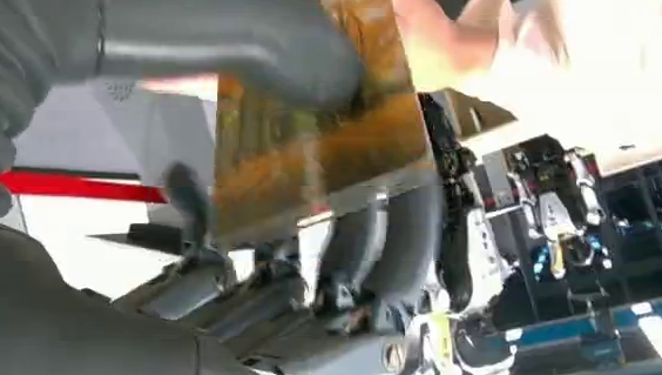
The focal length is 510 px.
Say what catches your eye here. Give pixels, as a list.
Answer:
- yellowish-brown card (330, 141)

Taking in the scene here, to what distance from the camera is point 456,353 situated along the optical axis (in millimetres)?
1937

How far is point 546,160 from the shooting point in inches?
154.92

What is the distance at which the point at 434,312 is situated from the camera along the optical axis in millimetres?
1776

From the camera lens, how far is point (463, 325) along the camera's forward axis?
195.2cm
